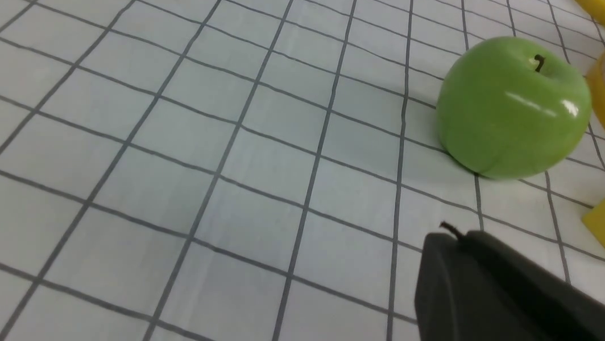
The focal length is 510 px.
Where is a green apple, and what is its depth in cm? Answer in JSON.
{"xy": [513, 105], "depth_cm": 27.2}
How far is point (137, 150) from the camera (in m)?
0.259
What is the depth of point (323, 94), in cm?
32.7
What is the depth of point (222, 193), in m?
0.255
